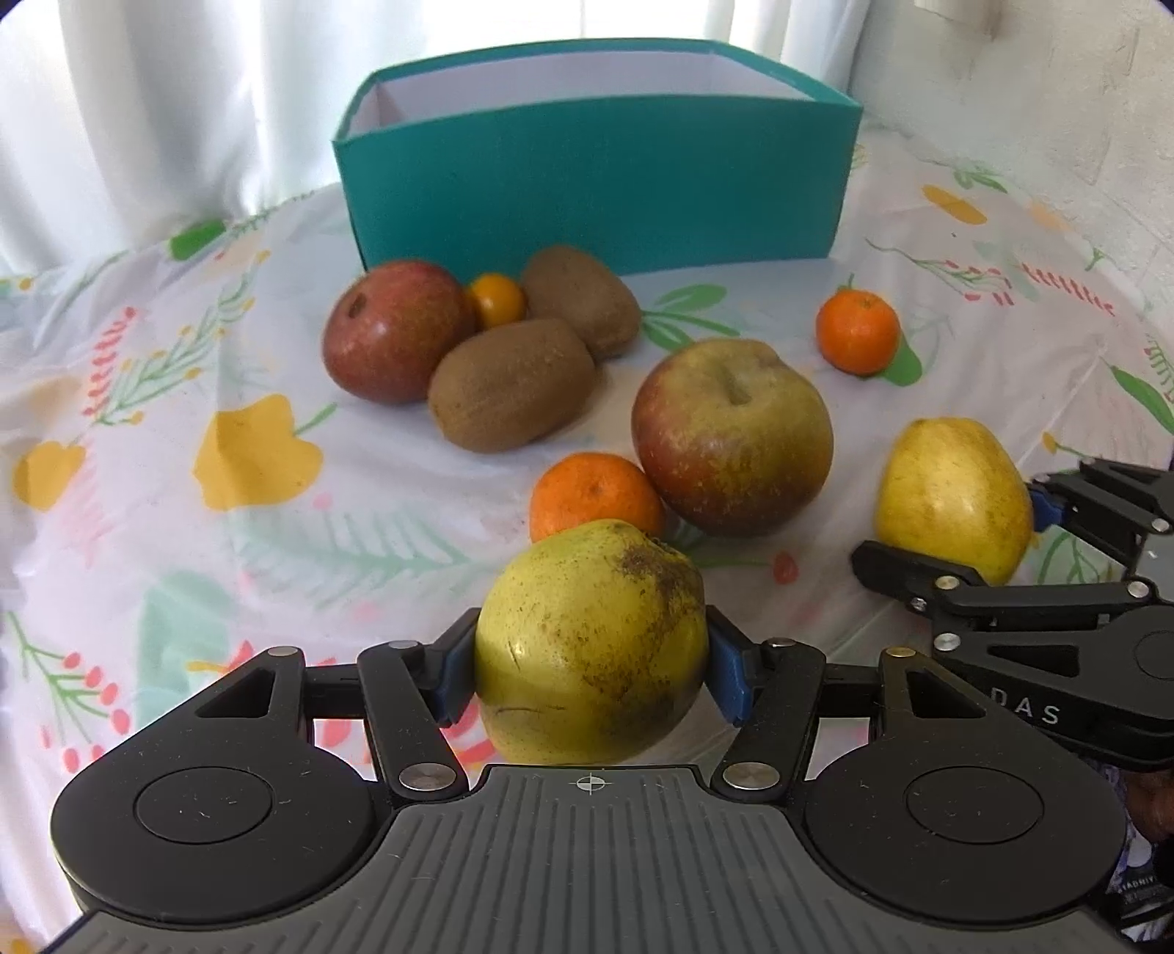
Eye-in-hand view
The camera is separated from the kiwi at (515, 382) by 202mm.
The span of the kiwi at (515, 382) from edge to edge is 66mm.
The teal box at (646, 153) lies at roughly 232mm from the camera.
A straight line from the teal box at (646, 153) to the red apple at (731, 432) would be 166mm long.
